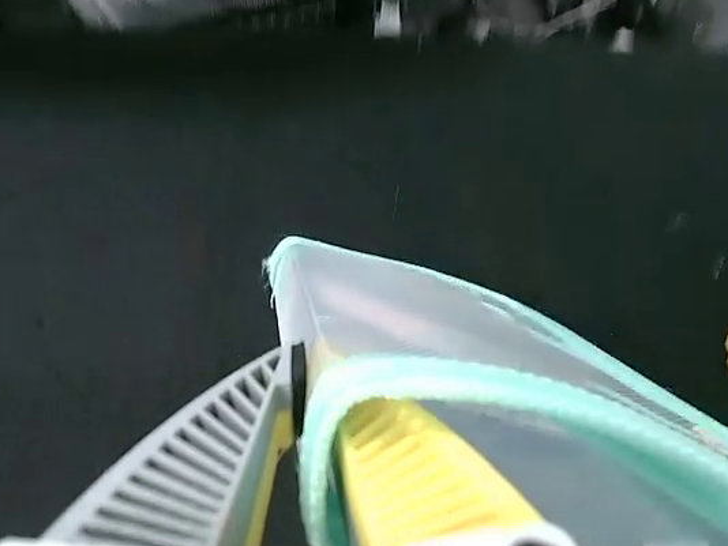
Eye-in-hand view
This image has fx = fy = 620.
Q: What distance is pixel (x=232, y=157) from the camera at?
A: 0.418m
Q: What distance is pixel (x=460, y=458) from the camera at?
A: 0.095m
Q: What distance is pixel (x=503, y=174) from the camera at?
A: 0.426m
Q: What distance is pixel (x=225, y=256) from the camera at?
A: 0.375m
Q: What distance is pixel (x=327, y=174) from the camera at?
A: 0.416m
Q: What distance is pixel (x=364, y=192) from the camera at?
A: 0.410m
